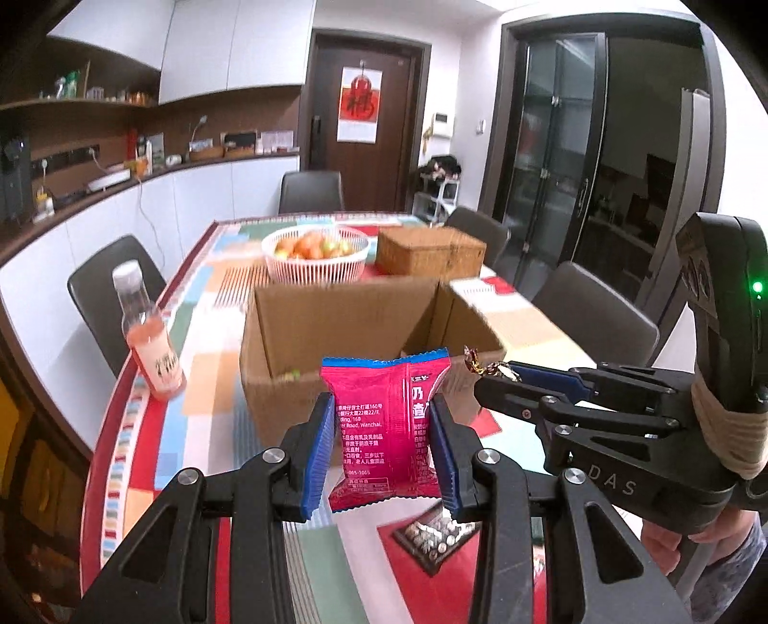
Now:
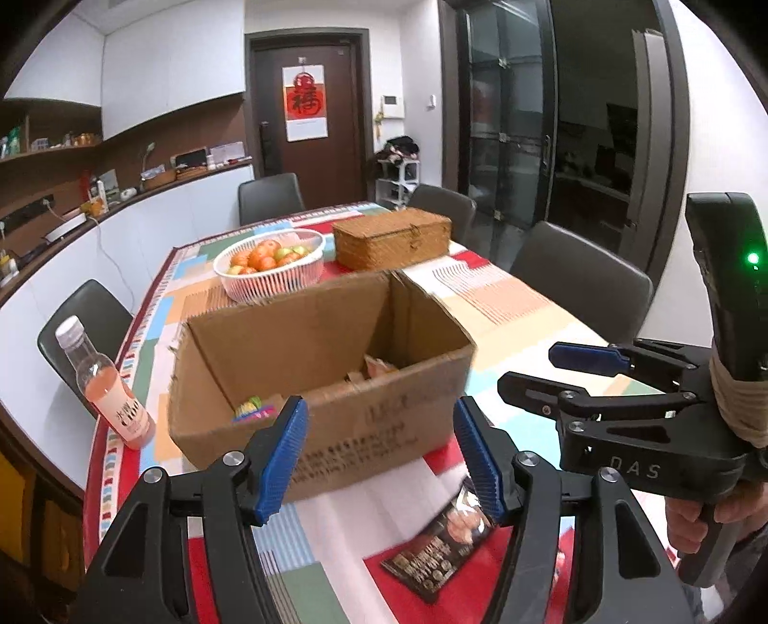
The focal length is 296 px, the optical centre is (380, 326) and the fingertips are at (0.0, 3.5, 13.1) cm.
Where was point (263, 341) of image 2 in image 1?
[320, 320]
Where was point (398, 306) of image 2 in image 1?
[439, 312]
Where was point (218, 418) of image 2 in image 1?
[266, 381]
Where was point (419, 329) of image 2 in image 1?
[454, 334]
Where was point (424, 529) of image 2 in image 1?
[437, 504]
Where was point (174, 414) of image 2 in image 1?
[245, 363]
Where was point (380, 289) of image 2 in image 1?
[428, 295]
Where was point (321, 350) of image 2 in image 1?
[365, 339]
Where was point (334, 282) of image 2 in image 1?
[386, 282]
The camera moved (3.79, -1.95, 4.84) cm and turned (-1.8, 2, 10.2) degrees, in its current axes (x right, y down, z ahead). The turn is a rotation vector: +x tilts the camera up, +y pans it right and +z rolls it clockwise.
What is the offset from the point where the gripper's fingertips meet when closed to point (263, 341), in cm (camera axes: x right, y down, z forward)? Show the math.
Match in image 1: (320, 320)
Lens distortion: too large to triangulate
Depth ≈ 30.2 cm
Right of the camera ≈ -12.7 cm
Down from the camera ≈ 1.5 cm
Offset = (right, down, depth) - fingertips = (-12.7, 1.5, 30.2) - (0.0, 3.5, 13.1) = (-12.7, -2.0, 17.1) cm
Between the fingers? no
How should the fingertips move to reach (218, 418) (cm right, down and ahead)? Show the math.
Match in image 1: (266, 381)
Lens distortion: too large to triangulate
Depth ≈ 26.3 cm
Right of the camera ≈ -16.8 cm
Down from the camera ≈ 9.5 cm
Offset = (right, down, depth) - fingertips = (-16.8, 9.5, 26.3) - (0.0, 3.5, 13.1) = (-16.8, 6.0, 13.2) cm
Between the fingers? no
